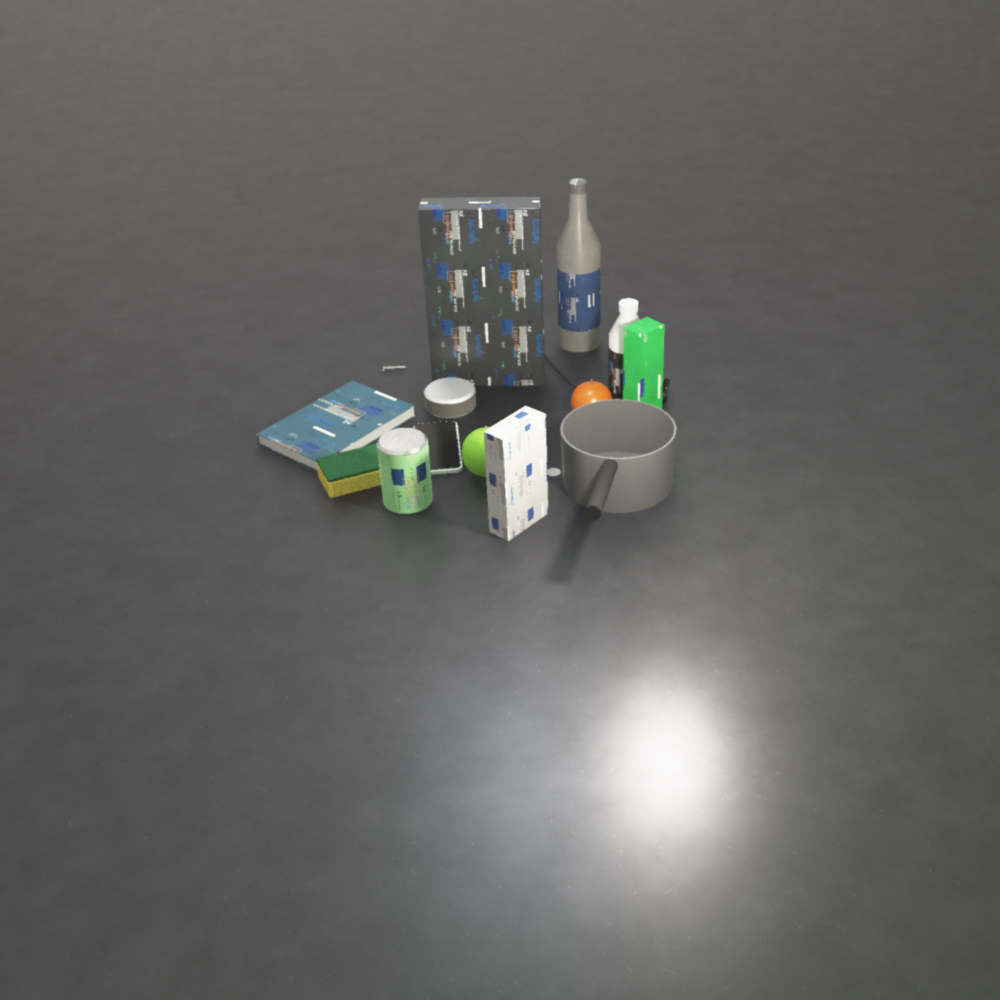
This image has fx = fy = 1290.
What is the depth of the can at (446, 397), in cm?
211.6
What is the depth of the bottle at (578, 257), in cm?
228.9
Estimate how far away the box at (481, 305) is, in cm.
223.0
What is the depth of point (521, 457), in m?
1.787
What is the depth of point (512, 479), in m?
1.789
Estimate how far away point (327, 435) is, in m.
2.063
